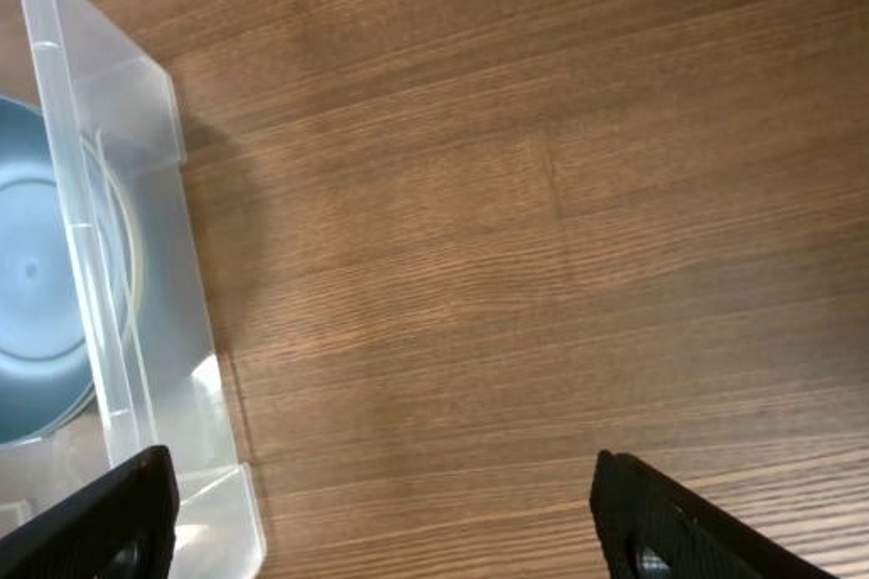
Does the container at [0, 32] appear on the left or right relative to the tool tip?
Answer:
left
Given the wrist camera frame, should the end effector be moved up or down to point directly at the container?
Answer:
up
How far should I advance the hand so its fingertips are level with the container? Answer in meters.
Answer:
0.280
